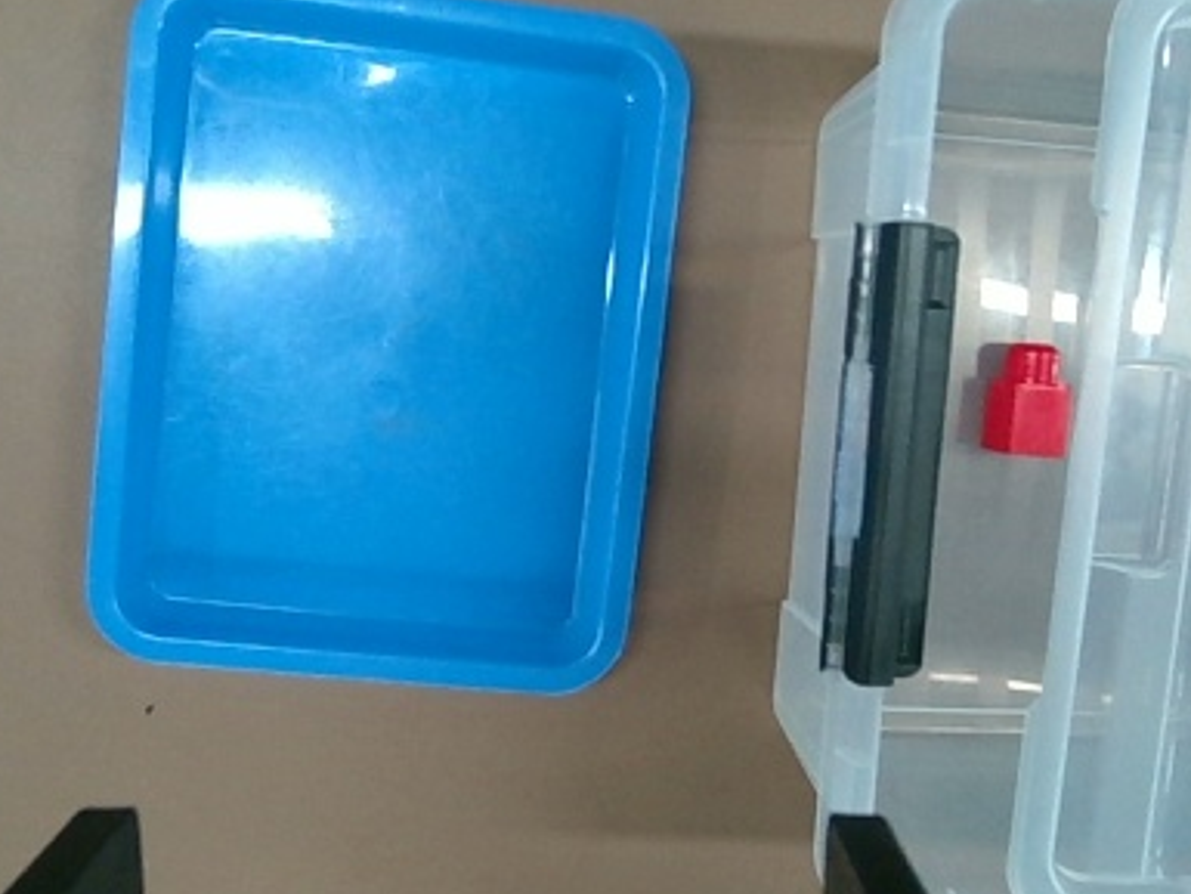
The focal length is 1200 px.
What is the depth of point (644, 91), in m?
0.585
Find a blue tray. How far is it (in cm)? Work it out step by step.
Location: (400, 202)
Endpoints: (108, 305), (656, 359)
Size in the image = sqrt((656 - 108)^2 + (359 - 305)^2) = 551 px
Physical size: about 26.3 cm
Depth = focal length * physical size / size in the image = 1200 * 26.3 / 551 = 57.3 cm
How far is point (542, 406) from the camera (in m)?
0.612
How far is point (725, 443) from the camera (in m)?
0.623
